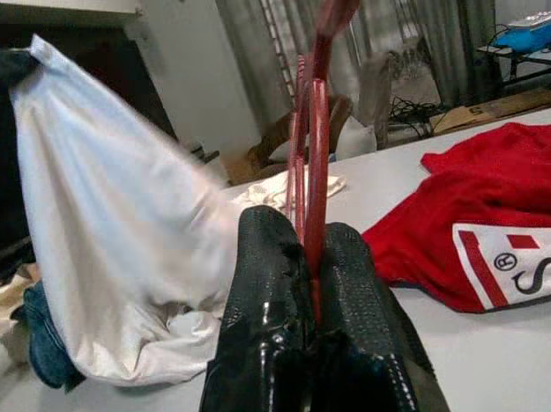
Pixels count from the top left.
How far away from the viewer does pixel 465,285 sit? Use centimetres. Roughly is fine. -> 29 cm
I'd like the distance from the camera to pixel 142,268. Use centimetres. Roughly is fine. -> 34 cm
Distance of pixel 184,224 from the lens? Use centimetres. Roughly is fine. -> 33 cm
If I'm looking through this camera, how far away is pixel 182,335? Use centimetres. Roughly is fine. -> 35 cm
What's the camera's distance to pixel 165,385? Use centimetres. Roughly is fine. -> 34 cm
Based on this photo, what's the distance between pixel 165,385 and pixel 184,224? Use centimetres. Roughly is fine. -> 15 cm
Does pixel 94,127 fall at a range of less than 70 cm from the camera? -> yes
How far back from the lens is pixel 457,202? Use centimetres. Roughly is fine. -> 31 cm
